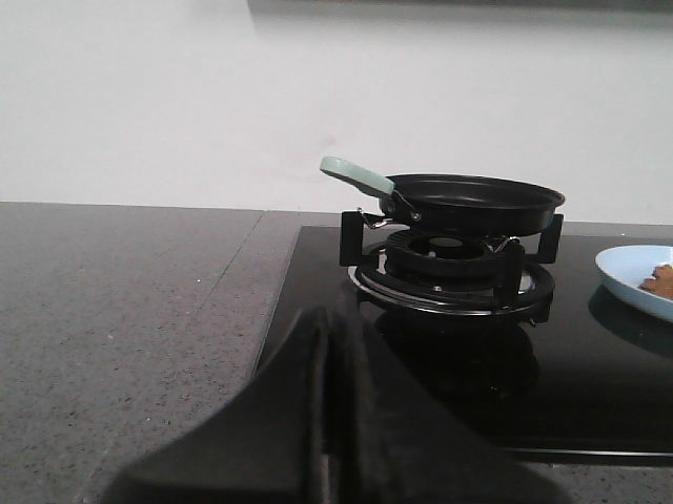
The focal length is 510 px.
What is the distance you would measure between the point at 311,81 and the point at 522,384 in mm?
505

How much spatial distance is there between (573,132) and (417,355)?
508 millimetres

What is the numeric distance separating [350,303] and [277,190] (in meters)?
0.352

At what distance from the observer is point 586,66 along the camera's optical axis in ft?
2.262

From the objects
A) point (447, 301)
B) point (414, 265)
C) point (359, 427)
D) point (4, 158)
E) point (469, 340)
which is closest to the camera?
point (359, 427)

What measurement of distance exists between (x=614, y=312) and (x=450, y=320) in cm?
14.1

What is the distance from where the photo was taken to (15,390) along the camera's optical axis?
30.0cm

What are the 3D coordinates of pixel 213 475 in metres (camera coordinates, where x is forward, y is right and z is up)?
(0.055, -0.013, -0.026)

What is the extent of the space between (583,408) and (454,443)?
0.875ft

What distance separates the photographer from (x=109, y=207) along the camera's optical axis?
741 millimetres

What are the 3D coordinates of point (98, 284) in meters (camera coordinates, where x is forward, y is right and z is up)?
(0.460, -0.212, -0.049)

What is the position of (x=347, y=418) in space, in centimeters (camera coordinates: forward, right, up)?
(8.5, 0.2, -3.1)

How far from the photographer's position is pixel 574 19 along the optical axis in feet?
2.206

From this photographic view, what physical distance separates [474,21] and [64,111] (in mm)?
563

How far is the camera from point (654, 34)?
677mm

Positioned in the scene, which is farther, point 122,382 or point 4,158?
point 4,158

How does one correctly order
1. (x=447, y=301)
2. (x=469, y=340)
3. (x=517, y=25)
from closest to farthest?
(x=469, y=340) → (x=447, y=301) → (x=517, y=25)

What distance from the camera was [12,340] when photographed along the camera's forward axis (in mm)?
357

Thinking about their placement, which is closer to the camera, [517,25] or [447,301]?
[447,301]

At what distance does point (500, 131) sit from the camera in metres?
0.715

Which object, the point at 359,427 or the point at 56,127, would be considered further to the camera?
the point at 56,127

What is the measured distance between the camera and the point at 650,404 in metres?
0.296

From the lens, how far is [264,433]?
66 millimetres
